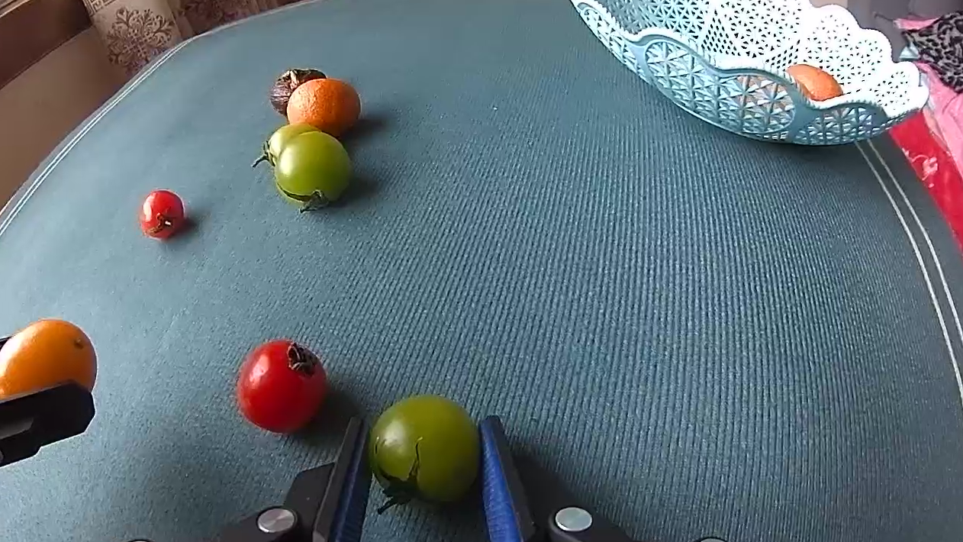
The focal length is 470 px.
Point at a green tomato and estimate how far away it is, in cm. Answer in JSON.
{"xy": [423, 447], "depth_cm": 10.8}
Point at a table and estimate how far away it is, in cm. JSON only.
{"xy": [658, 304], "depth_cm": 14.1}
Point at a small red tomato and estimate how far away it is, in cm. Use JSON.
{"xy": [160, 213], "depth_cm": 21.7}
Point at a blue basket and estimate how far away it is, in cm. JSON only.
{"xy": [697, 60], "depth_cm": 13.3}
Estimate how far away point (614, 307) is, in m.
0.14
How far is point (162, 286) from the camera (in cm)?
20.6
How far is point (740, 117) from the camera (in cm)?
15.2
